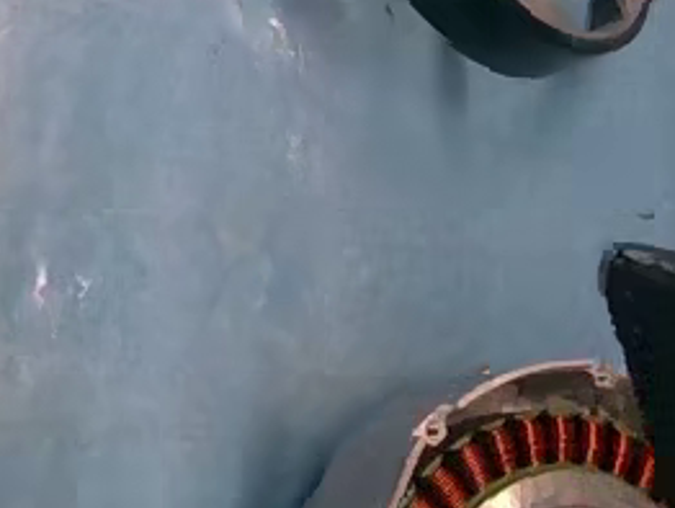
Operator: Let me know the depth of the surface at x=542, y=429.
Robot: 7.1 inches or so.
Operator: Let me know the depth of the surface at x=184, y=364.
Robot: 7.0 inches or so.
Operator: Let me know the depth of the surface at x=555, y=385.
Robot: 7.1 inches or so.
Operator: Let me know the depth of the surface at x=179, y=480.
Robot: 6.9 inches or so.
Operator: Let me know the depth of the surface at x=47, y=398.
Robot: 6.5 inches or so.
